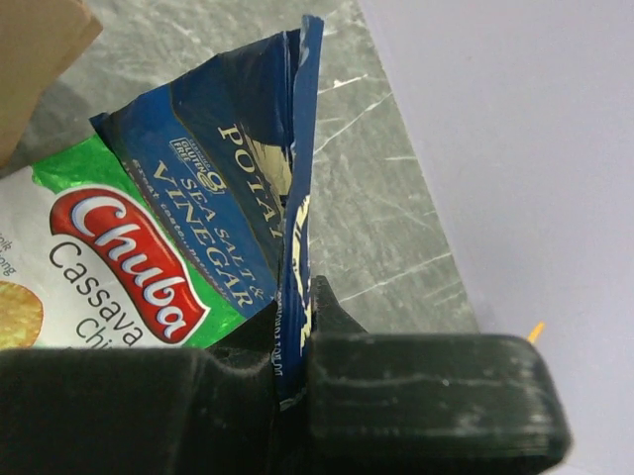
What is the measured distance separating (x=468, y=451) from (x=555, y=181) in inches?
18.99

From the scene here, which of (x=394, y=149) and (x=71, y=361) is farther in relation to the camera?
(x=394, y=149)

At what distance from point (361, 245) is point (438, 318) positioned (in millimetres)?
176

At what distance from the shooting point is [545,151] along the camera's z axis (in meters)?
0.426

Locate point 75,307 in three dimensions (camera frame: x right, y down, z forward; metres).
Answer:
(-0.167, 0.049, 0.260)

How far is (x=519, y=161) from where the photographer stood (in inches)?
17.77

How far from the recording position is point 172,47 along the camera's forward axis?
13.08 inches

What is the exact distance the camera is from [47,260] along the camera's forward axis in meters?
0.253

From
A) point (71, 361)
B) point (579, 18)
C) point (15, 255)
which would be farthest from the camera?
point (579, 18)

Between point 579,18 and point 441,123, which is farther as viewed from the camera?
point 441,123

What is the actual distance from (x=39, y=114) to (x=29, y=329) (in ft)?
0.482

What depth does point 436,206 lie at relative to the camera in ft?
1.816

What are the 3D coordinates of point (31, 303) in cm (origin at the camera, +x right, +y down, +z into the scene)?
(-18.7, 4.4, 24.5)

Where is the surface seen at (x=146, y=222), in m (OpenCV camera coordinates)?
(-0.137, -0.010, 0.299)

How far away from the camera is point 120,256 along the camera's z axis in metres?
0.280

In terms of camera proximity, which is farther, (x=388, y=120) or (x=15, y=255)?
(x=388, y=120)

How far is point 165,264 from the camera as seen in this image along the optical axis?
30.3cm

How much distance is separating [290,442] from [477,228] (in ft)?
1.673

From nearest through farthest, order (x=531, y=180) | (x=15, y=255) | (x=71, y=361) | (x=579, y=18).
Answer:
(x=71, y=361), (x=15, y=255), (x=579, y=18), (x=531, y=180)

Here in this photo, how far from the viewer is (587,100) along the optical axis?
0.377 metres

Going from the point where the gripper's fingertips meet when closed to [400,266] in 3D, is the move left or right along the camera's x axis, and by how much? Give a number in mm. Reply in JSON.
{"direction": "right", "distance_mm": 100}

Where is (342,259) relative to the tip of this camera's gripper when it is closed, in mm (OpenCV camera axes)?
(23, 11, 288)

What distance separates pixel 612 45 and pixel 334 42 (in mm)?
274

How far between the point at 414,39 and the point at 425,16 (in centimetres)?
2.7

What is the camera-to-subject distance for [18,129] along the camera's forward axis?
243mm

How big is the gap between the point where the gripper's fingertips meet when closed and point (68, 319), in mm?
202

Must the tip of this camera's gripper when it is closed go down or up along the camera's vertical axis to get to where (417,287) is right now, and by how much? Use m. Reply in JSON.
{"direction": "down", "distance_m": 0.053}
